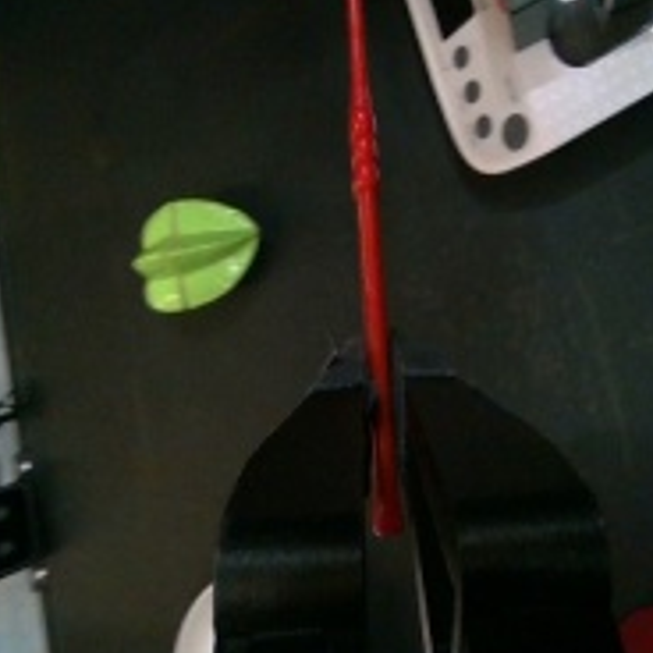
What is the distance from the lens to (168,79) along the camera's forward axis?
361 millimetres

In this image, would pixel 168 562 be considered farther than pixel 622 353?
Yes

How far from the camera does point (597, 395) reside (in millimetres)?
264

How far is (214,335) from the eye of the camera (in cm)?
35.4

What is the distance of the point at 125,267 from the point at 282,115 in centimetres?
13.8

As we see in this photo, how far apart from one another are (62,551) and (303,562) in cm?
38.7

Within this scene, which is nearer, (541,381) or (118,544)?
(541,381)

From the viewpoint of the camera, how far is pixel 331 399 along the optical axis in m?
0.106

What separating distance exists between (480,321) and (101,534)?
27.7cm

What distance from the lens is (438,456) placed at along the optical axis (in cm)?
8.8

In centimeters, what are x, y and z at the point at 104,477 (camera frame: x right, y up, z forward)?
(-15.1, -7.7, 39.0)

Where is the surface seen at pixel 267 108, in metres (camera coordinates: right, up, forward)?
(-0.035, 0.098, 0.331)

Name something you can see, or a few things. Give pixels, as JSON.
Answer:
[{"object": "knife", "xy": [356, 90]}]

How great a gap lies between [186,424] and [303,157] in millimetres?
148

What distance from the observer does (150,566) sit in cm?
37.5

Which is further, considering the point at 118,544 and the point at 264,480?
the point at 118,544

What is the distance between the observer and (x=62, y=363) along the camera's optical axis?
1.328 ft

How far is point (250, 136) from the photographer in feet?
1.105
